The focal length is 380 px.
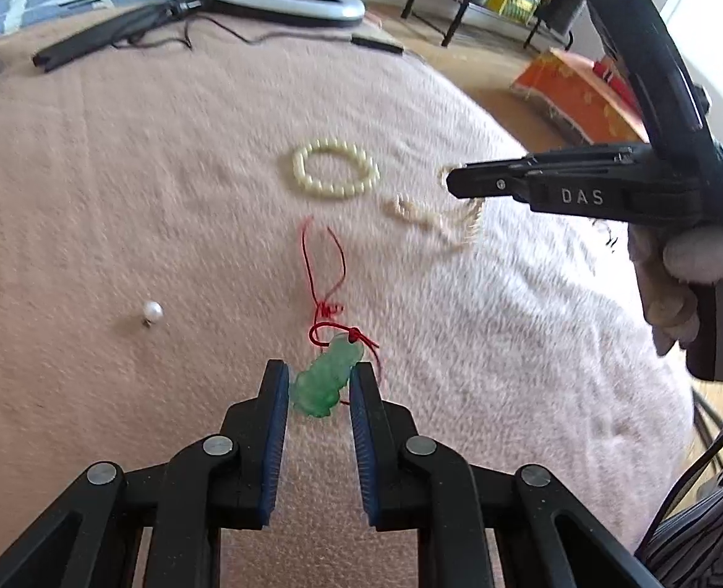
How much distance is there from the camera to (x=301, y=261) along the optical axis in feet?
0.671

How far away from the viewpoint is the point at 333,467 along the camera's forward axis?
156 millimetres

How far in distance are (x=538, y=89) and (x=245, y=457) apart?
1731 mm

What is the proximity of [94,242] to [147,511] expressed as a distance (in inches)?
6.22

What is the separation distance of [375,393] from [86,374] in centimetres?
12.7

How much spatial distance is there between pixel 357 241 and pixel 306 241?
32 mm

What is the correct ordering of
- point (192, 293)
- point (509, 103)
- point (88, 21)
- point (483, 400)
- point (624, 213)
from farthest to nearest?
1. point (509, 103)
2. point (88, 21)
3. point (483, 400)
4. point (192, 293)
5. point (624, 213)

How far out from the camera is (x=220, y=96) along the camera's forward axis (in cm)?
25.9

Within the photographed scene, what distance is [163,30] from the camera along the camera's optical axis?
0.296 m

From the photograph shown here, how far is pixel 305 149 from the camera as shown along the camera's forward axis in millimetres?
249

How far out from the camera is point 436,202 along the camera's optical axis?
0.273 m

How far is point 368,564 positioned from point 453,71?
1.615 m

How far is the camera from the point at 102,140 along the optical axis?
0.198m

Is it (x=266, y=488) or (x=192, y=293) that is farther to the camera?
(x=192, y=293)

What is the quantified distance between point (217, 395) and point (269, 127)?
19.5cm

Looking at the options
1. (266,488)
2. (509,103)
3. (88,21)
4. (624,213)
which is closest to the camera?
(266,488)

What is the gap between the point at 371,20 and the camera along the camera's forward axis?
1.668 feet

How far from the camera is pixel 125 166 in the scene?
0.638 ft

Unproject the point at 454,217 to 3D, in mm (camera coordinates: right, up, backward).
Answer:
(69, 55, -271)

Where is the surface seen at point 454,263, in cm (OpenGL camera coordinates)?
(6.2, 1.9, -24.7)

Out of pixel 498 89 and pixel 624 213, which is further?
pixel 498 89

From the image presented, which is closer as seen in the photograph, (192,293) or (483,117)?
(192,293)

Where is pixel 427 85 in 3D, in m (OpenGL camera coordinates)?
(0.083, 0.239, -0.390)
